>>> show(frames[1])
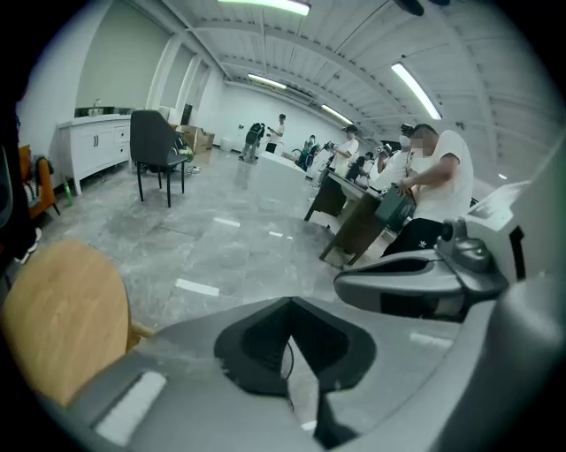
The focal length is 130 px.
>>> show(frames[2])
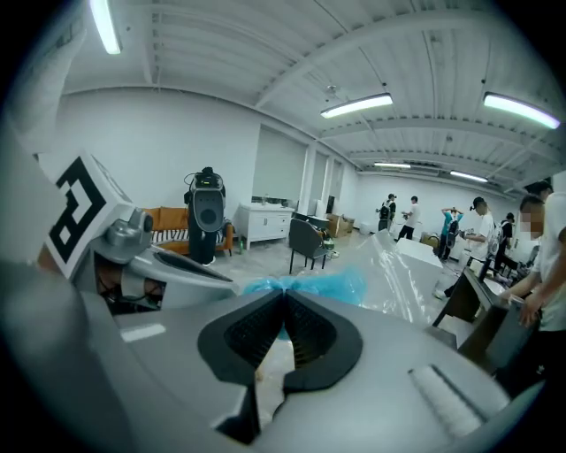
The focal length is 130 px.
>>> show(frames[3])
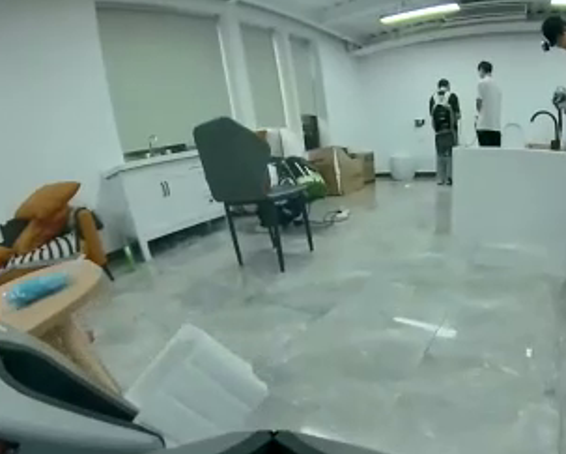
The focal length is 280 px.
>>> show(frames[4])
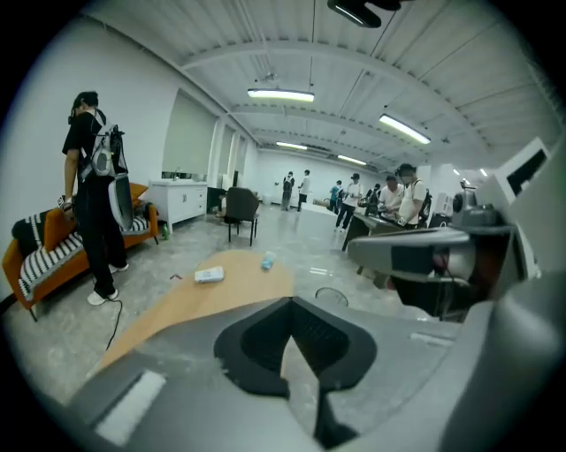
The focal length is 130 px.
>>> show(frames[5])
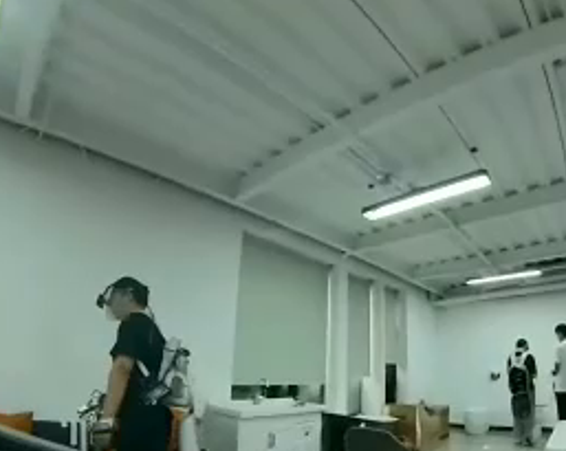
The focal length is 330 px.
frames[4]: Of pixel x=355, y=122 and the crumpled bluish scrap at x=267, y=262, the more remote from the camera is pixel x=355, y=122.
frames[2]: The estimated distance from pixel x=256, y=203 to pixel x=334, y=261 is 1.96 m.
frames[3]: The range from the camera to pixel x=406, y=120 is 4.97 m.
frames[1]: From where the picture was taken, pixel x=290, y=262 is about 1.10 m away.
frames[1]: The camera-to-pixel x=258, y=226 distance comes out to 1.34 m.
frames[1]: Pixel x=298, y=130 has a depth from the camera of 4.21 m.
